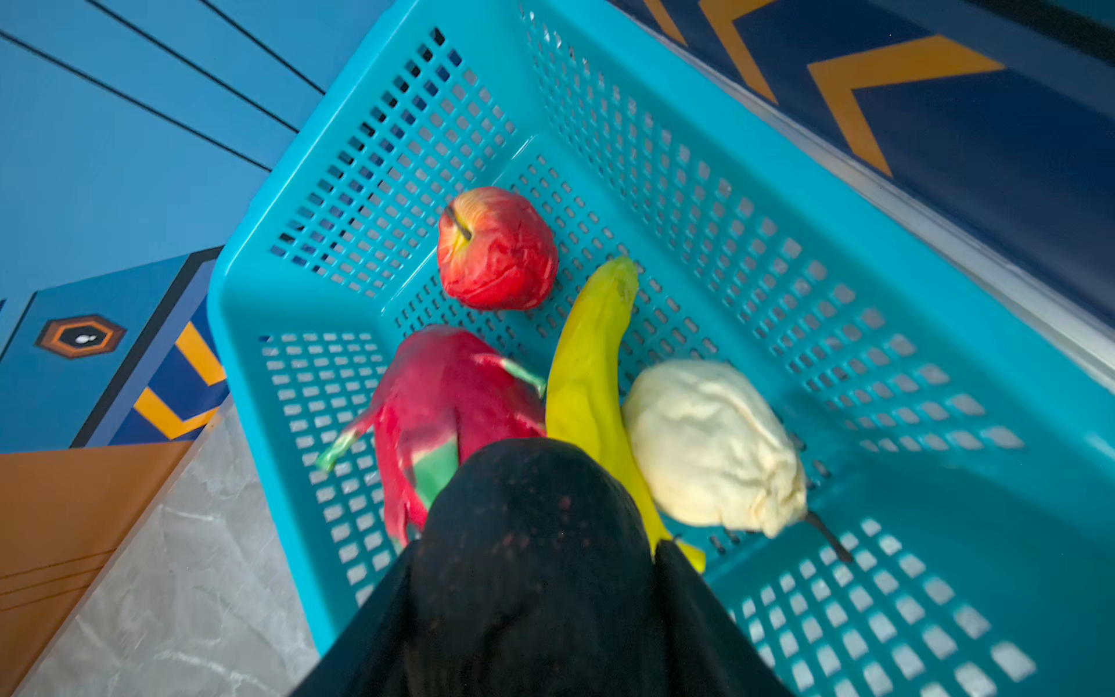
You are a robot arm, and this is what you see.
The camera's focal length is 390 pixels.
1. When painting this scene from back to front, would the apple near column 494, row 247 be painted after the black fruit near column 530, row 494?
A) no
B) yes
A) no
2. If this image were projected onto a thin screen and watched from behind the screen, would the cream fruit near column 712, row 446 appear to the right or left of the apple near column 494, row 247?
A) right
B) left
B) left
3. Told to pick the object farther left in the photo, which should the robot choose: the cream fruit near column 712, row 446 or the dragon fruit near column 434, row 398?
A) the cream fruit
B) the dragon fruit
B) the dragon fruit
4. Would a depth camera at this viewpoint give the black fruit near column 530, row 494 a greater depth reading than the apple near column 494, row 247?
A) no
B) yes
A) no
